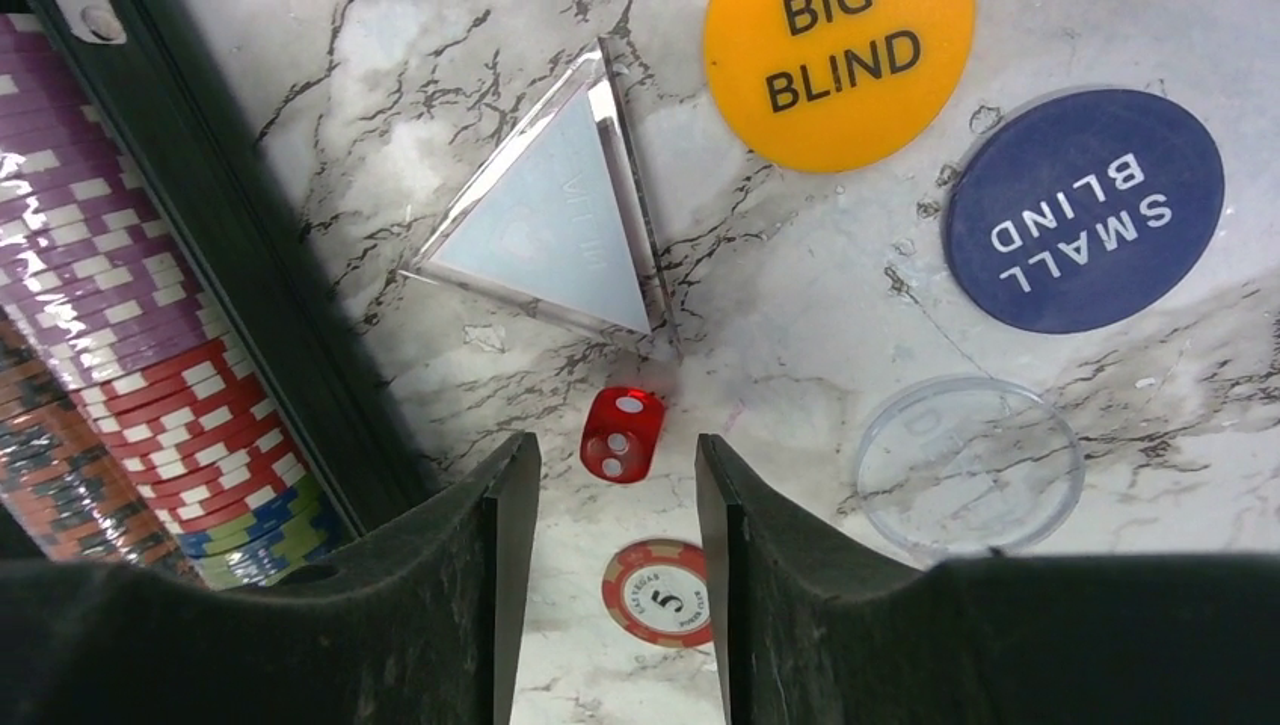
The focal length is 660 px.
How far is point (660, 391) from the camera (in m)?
0.165
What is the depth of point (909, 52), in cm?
12.0
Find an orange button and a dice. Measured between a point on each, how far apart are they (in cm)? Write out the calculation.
Orange button: pixel (833, 71), depth ≈ 12.4 cm
Dice: pixel (628, 411), depth ≈ 15.7 cm
Gap in the image plane ≈ 7.8 cm
Depth gap = 15.7 - 12.4 = 3.3 cm
Total distance = √(gap in the image plane² + depth gap²) = √(7.8² + 3.3²) = 8.5 cm
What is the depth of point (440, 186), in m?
0.152
